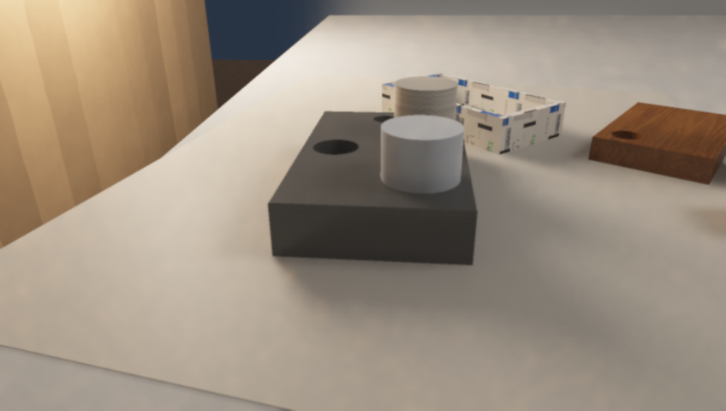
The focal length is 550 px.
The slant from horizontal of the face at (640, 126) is 0 deg.
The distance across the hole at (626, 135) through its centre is 2.3 centimeters.
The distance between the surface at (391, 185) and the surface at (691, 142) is 26.0 centimeters.
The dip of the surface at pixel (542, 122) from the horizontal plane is 90 deg.
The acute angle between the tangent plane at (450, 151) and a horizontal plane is 90 deg.
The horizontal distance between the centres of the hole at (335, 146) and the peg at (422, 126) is 7.7 centimeters.
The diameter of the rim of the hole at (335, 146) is 3.2 centimeters.
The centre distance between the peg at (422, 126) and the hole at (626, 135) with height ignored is 21.0 centimeters.
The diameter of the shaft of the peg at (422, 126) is 4.7 centimeters.
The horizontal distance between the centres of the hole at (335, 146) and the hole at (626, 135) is 23.6 centimeters.
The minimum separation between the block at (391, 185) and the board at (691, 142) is 10.4 centimeters.
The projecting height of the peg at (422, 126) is 3.1 centimeters.
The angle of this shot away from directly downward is 65 deg.
